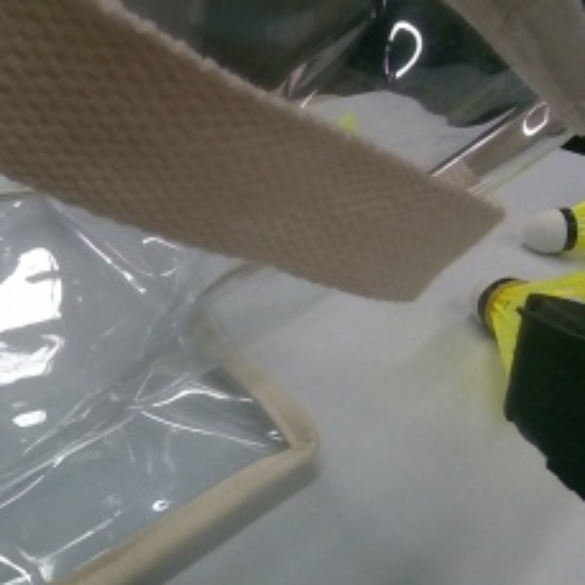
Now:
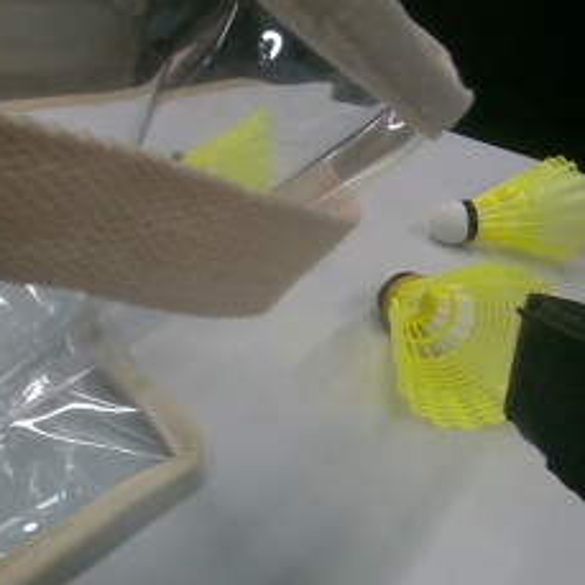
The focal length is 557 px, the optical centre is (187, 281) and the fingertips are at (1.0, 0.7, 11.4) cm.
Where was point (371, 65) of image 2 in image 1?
[545, 60]
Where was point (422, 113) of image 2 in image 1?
[579, 107]
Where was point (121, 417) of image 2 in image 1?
[237, 407]
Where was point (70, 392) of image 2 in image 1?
[186, 382]
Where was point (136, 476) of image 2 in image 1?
[254, 464]
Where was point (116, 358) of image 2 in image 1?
[228, 353]
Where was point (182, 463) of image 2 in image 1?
[299, 453]
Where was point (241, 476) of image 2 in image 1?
[355, 469]
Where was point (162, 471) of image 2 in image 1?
[279, 460]
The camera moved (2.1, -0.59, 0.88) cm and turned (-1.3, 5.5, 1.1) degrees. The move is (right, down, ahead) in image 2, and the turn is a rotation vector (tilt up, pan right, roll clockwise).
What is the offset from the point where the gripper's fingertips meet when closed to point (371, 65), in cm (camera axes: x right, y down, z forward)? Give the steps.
Same point in image 1: (545, 60)
Lens distortion: small
With the camera's turn undone = (545, 60) rotated by (1.3, -5.5, -1.1) degrees = (472, 52)
Shift in x = 472 - 371 = 101 px
Pixels from centre = 472 - 187 = 285 px
Depth = (focal length * move right - pixels from centre * move ahead) / shift = (557 * 2.1 - 285 * 0.88) / 101 = (1169.7 - 250.8) / 101 = 918.9 / 101 = 9.1 cm
Right of the camera = (x - centre x) * depth / focal length = (371 - 187) * 9.1 / 557 = 3.0 cm
Down from the camera = (y - centre y) * depth / focal length = (65 - 281) * 9.1 / 557 = -3.5 cm
Offset = (right, down, depth) - fingertips = (3.0, -3.5, 9.1) - (1.0, 0.7, 11.4) = (2.0, -4.2, -2.3) cm
If I closed now, would that point be between the fingertips? no
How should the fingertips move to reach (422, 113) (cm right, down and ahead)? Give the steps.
Same point in image 1: (579, 107)
Lens distortion: small
With the camera's turn undone = (579, 107) rotated by (1.3, -5.5, -1.1) degrees = (503, 97)
Shift in x = 503 - 422 = 81 px
Pixels from centre = 503 - 187 = 316 px
Depth = (focal length * move right - pixels from centre * move ahead) / shift = (557 * 2.1 - 316 * 0.88) / 81 = (1169.7 - 278.08) / 81 = 891.62 / 81 = 11.0 cm
Right of the camera = (x - centre x) * depth / focal length = (422 - 187) * 11.0 / 557 = 4.6 cm
Down from the camera = (y - centre y) * depth / focal length = (113 - 281) * 11.0 / 557 = -3.3 cm
Offset = (right, down, depth) - fingertips = (4.6, -3.3, 11.0) - (1.0, 0.7, 11.4) = (3.6, -4.0, -0.4) cm
If I closed now, would that point be between the fingertips? no
